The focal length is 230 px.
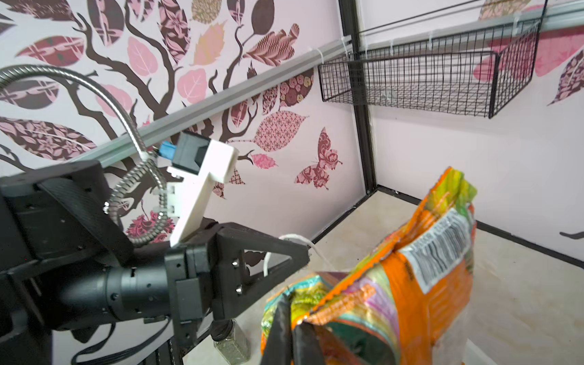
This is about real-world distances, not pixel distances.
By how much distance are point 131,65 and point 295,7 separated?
1.202 ft

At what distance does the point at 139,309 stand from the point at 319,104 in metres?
0.58

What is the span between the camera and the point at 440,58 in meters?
0.49

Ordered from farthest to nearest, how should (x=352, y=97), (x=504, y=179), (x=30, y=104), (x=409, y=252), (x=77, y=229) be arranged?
1. (x=352, y=97)
2. (x=504, y=179)
3. (x=30, y=104)
4. (x=77, y=229)
5. (x=409, y=252)

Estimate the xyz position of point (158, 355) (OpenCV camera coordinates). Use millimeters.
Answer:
(-314, 382, 546)

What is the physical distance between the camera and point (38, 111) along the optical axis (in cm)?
34.9

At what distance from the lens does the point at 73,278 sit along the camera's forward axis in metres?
0.18

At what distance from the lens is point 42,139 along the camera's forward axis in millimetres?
360

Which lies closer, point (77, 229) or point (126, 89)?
point (77, 229)

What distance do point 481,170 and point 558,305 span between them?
0.880ft

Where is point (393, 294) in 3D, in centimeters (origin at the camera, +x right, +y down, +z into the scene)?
(3.5, 3.7, 8.1)

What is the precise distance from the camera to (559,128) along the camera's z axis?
1.367 ft

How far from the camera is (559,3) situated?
343mm

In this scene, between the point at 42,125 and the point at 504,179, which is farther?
the point at 504,179

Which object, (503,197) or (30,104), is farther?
(503,197)

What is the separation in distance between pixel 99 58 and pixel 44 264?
354 millimetres

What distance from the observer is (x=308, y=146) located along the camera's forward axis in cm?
65.8

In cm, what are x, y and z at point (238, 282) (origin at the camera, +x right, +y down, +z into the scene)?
(-4.4, 7.7, 19.0)

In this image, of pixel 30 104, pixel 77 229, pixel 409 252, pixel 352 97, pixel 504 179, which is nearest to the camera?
pixel 409 252

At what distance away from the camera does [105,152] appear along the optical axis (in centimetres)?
38.4

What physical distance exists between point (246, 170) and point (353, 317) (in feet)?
1.71

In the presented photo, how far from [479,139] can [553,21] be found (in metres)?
0.23

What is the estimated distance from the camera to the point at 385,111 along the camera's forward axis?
2.237 feet
